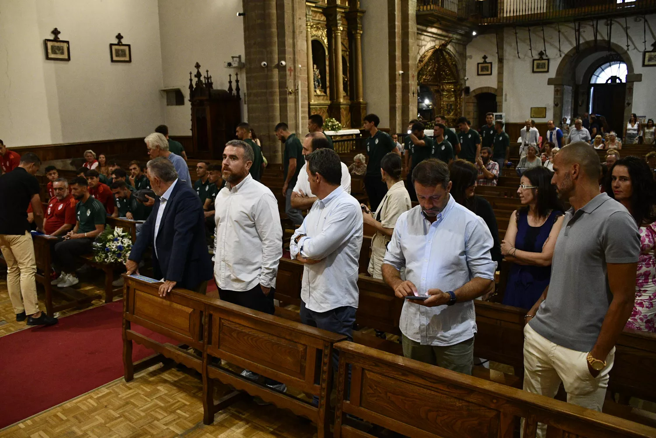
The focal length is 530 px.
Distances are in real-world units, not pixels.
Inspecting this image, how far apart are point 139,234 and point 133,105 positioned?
12.3 m

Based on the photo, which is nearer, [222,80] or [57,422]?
[57,422]

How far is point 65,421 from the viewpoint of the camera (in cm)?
338

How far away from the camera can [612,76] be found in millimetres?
20656

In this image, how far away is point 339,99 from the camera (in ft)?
49.3

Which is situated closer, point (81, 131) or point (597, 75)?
point (81, 131)

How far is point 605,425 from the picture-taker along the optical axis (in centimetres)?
183

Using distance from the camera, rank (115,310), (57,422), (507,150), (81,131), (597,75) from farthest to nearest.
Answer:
(597,75), (81,131), (507,150), (115,310), (57,422)

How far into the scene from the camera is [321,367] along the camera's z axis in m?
2.69

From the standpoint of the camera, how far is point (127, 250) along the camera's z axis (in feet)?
18.1

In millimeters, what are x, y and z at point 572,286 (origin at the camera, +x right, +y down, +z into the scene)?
(977, 270, 2113)

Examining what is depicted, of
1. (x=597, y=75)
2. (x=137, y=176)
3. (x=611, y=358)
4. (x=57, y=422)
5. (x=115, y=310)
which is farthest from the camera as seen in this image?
(x=597, y=75)

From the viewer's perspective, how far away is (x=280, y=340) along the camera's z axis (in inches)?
113

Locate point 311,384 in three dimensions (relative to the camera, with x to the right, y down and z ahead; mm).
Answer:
(-84, 851, 2723)

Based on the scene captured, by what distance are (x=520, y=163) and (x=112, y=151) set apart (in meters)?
10.8

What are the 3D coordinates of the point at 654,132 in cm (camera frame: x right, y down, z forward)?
(918, -242, 1490)

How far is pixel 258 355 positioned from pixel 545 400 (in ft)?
5.18

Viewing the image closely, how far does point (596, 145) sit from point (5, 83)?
531 inches

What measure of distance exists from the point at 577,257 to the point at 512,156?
50.3 ft

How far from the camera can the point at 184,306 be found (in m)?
3.39

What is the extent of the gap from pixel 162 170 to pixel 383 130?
1243 centimetres

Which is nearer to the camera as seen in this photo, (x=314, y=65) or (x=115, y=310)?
(x=115, y=310)

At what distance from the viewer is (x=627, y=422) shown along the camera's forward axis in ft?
5.98
